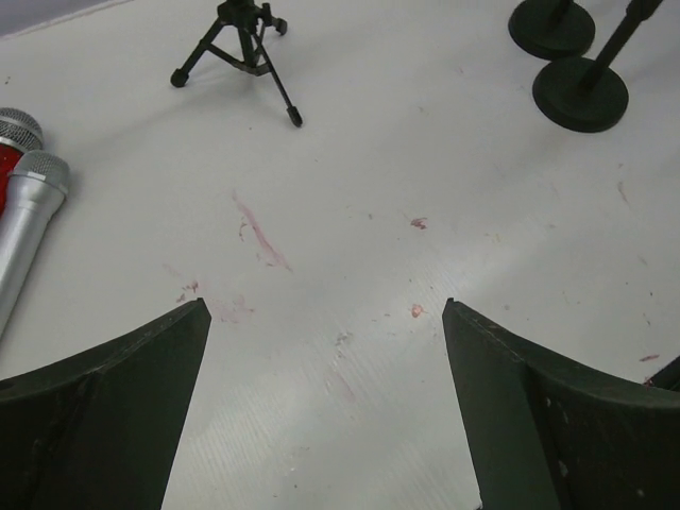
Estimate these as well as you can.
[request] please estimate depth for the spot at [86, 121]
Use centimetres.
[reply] Depth: 46.5 centimetres.
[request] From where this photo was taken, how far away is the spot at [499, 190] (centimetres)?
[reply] That's 44.5 centimetres.
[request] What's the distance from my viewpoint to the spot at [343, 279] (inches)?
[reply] Maybe 15.7 inches.
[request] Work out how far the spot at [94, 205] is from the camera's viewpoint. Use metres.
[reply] The depth is 0.422 metres.
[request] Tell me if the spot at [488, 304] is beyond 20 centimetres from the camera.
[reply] yes
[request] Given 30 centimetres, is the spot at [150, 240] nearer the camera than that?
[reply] no
